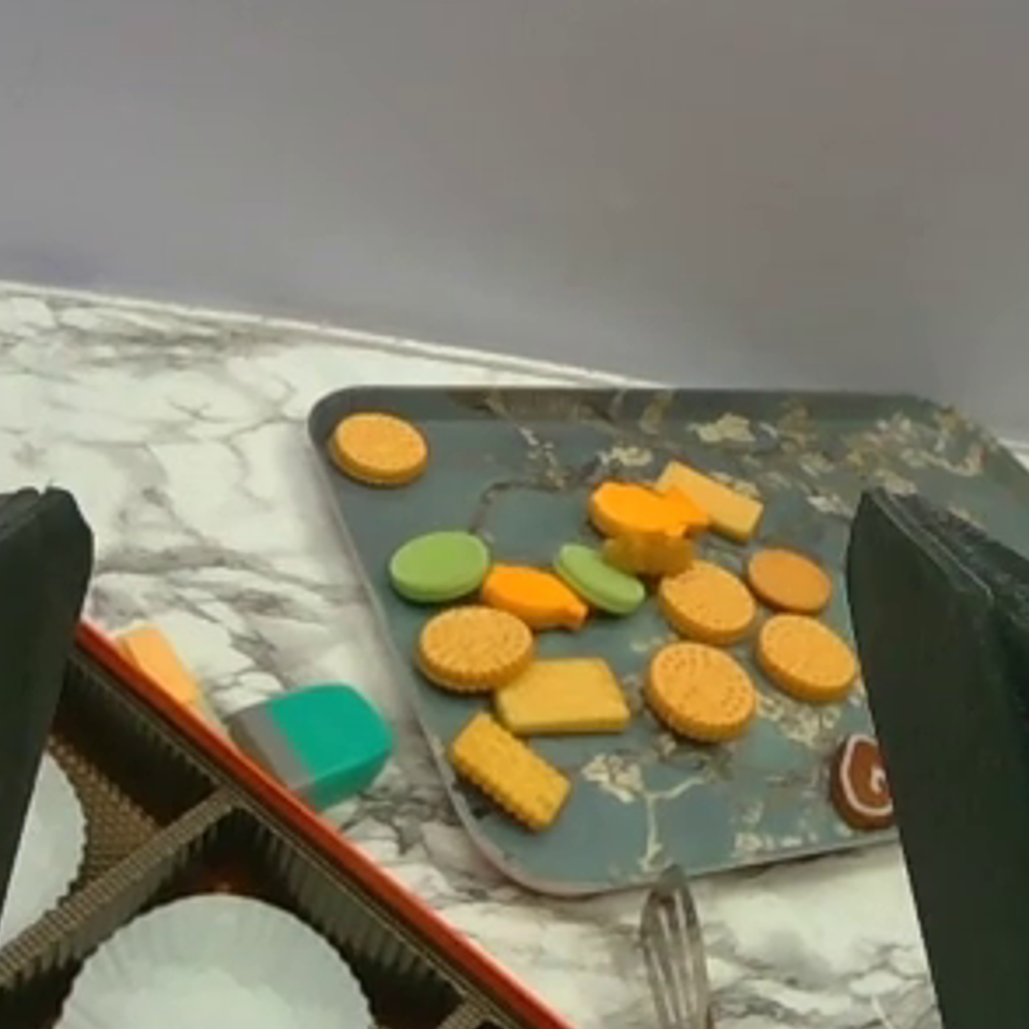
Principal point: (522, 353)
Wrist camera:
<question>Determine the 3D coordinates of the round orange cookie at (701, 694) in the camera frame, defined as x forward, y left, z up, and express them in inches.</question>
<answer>[23.0, -3.0, -5.7]</answer>
